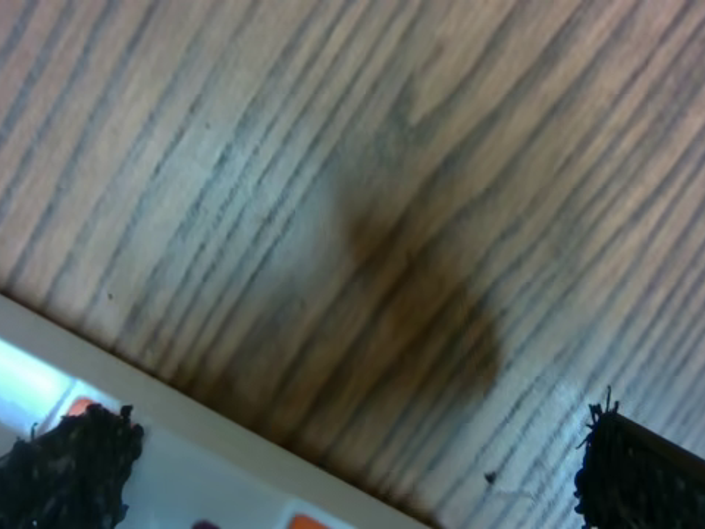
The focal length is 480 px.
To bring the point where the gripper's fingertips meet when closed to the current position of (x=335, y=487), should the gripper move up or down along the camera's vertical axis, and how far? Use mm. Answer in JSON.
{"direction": "down", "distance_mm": 21}

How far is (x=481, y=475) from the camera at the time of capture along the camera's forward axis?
125mm

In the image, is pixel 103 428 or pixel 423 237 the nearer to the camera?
pixel 103 428

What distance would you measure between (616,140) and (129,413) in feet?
0.433

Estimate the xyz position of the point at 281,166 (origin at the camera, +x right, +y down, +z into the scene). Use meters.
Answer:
(-0.018, -0.024, 0.118)

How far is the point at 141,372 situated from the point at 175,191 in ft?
0.152

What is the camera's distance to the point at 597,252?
119mm

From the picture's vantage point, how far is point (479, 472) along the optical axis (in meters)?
0.125

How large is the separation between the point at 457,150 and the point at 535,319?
0.047 m

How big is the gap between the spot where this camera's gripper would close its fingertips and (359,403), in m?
0.029

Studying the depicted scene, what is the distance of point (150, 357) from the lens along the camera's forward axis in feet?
0.403

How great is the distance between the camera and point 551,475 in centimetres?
12.5

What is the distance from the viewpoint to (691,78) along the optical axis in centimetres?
11.5

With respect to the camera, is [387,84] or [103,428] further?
[387,84]

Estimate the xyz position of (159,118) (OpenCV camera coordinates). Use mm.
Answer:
(-47, -36, 118)

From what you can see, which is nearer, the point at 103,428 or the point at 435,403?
the point at 103,428

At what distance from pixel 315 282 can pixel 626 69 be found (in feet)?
0.308

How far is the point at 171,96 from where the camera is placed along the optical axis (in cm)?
11.7

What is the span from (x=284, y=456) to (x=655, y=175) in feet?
0.384

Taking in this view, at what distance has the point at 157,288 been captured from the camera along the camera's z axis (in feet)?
0.398

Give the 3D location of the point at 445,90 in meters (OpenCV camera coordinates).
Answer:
(0.023, -0.043, 0.116)

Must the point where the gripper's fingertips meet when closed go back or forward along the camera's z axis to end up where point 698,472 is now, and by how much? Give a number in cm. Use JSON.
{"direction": "back", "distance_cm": 2.8}

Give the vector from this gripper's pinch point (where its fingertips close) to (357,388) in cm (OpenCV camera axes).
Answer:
(0.0, -0.2, 2.8)

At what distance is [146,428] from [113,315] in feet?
0.108

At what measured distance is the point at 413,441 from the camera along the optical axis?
0.124 m
